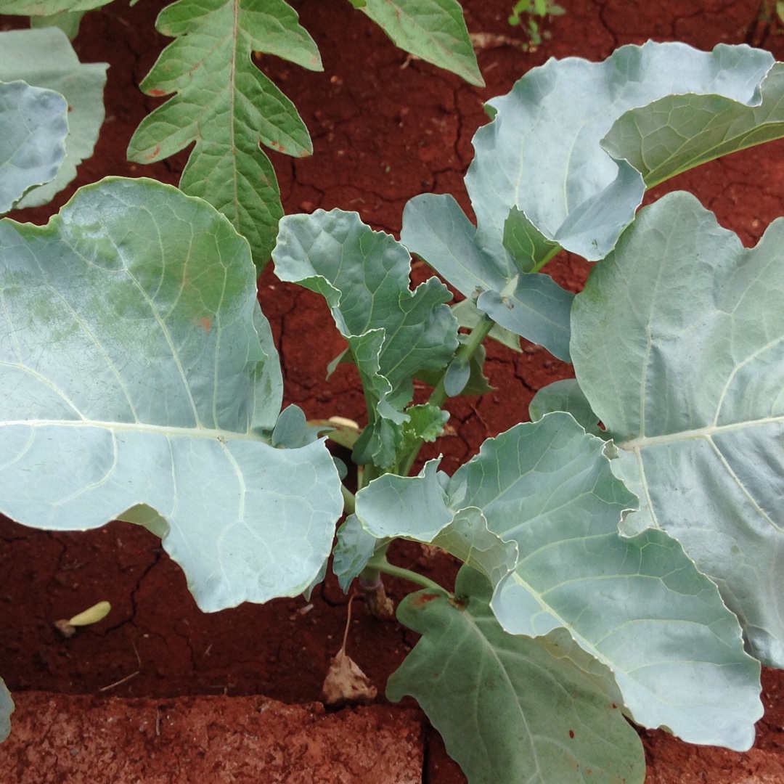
(1) how long is the fallen leaf fragment at pixel (x=346, y=677) actually, not in the image
I need it in cm. Return JSON.
Solution: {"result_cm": 5.8}
(2) Quick one: is the fallen leaf fragment at pixel (x=346, y=677) under 4.9 cm wide? Return JSON.
Solution: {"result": true}
(3) The fallen leaf fragment at pixel (x=346, y=677) is how far from the camera? I need it in cm. Return JSON.
Solution: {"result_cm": 65.1}
